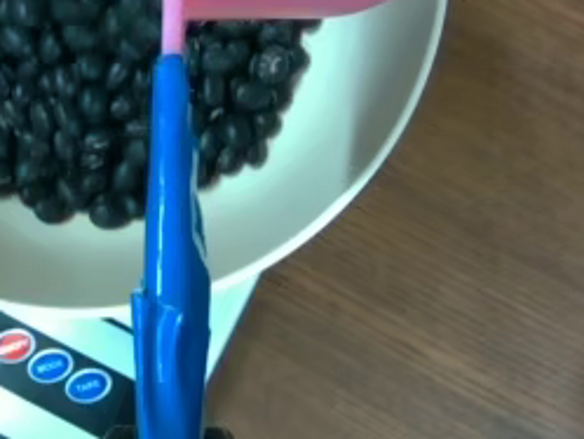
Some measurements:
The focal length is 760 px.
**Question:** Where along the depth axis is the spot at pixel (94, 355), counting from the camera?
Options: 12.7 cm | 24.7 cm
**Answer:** 24.7 cm

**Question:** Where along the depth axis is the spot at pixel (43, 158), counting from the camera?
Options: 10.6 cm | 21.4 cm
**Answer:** 21.4 cm

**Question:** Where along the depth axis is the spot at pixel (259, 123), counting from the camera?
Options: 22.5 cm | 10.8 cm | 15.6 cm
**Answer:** 22.5 cm

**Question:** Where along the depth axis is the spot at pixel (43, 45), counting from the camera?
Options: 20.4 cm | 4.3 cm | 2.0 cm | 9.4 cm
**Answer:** 20.4 cm

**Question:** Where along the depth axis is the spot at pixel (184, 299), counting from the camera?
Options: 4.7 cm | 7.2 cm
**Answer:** 7.2 cm

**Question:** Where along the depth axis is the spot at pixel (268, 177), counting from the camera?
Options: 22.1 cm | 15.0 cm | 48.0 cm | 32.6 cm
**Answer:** 22.1 cm

